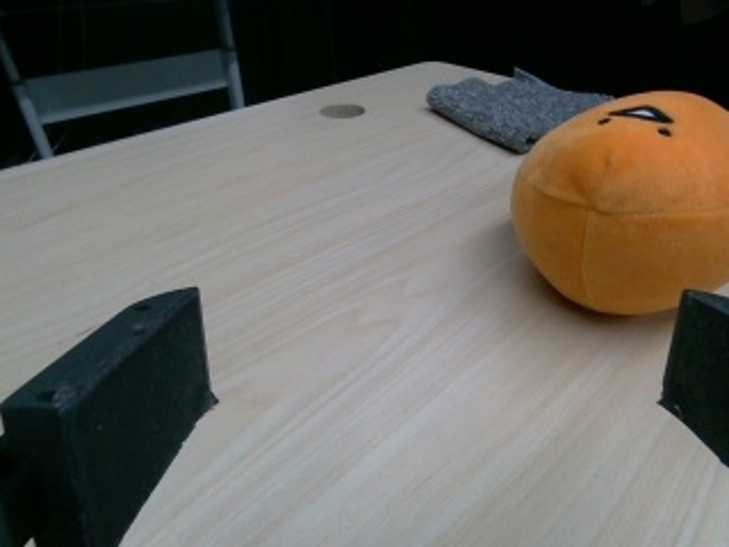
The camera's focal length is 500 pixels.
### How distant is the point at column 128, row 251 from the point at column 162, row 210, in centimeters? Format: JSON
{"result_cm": 5.4}

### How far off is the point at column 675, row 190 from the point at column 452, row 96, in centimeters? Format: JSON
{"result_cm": 34.4}

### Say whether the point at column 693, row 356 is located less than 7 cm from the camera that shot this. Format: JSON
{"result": false}

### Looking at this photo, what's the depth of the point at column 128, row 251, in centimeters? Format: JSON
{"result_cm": 32.6}

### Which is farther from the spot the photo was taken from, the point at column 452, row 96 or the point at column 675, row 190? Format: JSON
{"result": "point at column 452, row 96"}

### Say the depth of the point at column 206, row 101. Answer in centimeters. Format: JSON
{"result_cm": 217.2}

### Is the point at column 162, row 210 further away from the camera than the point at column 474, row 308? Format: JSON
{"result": true}

